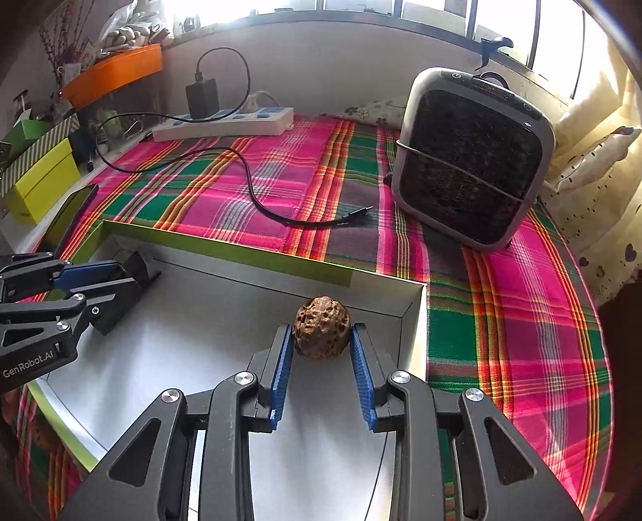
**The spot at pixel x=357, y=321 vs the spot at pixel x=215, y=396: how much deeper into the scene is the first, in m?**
approximately 0.072 metres

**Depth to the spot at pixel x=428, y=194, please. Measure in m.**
approximately 0.171 metres

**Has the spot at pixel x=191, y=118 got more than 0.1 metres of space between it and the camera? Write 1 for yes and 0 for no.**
1

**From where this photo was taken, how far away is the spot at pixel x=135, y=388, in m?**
approximately 0.103 metres

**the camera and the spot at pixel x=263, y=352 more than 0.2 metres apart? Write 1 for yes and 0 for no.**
0

